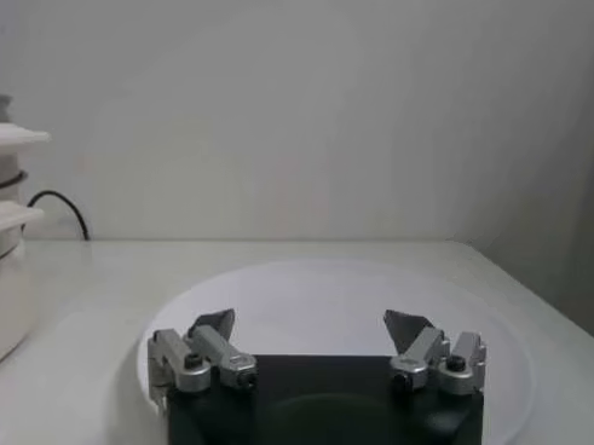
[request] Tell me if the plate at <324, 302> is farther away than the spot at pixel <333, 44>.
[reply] Nope
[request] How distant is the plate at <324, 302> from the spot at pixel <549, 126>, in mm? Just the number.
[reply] 480
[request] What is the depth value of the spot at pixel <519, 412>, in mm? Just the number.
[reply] 249
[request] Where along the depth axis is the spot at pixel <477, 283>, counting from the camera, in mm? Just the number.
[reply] 502
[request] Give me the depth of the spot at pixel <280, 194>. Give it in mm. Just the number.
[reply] 644
